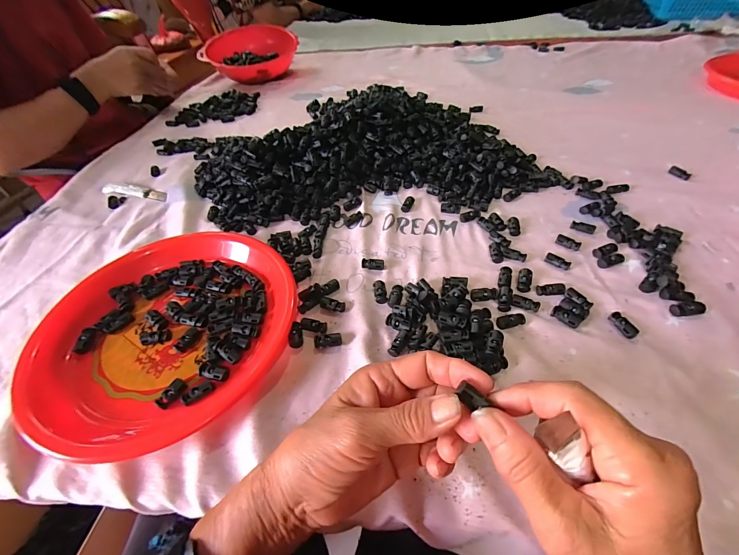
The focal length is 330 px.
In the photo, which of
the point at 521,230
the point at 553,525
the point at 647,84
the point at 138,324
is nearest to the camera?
the point at 553,525

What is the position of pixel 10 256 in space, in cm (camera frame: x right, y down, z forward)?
(-47.3, -2.8, 43.1)

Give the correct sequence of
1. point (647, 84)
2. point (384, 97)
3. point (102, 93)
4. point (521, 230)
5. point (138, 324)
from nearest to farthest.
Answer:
1. point (138, 324)
2. point (521, 230)
3. point (384, 97)
4. point (102, 93)
5. point (647, 84)

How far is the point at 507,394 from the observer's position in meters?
0.181

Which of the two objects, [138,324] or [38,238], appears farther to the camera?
[38,238]

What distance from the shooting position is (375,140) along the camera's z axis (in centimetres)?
50.9

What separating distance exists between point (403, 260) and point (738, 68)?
873 millimetres

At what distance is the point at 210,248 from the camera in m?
0.406

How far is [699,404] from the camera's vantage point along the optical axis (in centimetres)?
27.2

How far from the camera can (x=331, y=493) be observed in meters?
0.183

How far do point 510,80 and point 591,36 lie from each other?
16.15 inches

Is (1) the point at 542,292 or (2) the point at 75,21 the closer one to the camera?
(1) the point at 542,292

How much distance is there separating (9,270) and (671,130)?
102.2 centimetres

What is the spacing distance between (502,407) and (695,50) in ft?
3.615

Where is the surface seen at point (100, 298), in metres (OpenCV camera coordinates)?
(-0.299, 0.023, 0.363)

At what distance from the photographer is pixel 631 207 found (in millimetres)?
435

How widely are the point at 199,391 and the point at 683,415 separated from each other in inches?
16.21

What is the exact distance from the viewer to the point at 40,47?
63.1 centimetres

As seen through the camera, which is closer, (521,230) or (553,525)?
(553,525)

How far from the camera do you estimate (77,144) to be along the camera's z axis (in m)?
0.656

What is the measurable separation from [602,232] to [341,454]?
41.4 centimetres

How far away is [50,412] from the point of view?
10.97 inches

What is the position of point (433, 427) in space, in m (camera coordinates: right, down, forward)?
(0.035, 0.083, 0.181)
